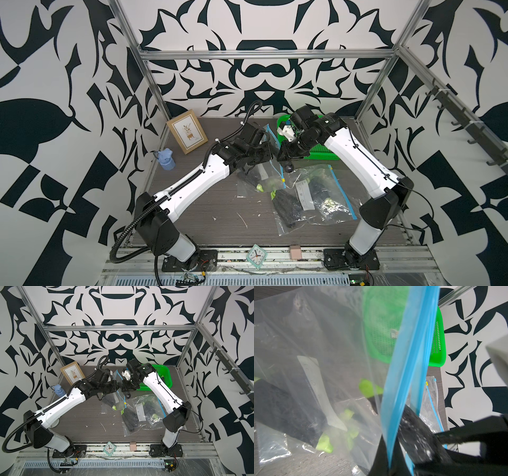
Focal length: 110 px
* **shallower of the spot at (449, 391) and the spot at (504, 388):** spot at (504, 388)
* **shallower of the spot at (496, 409) and the spot at (461, 365):** spot at (496, 409)
* **shallower of the spot at (484, 381) and the spot at (472, 441):** spot at (472, 441)
* **distance from camera to the spot at (479, 400) (centimetres):** 49.2
* **the spot at (484, 381) distance from the spot at (504, 388) (centimetres):** 6.7
* **the spot at (461, 365) to the spot at (479, 400) straight line (centimetres):** 18.7
* **spatial distance the spot at (496, 409) to the spot at (449, 391) (centimetres):** 20.4
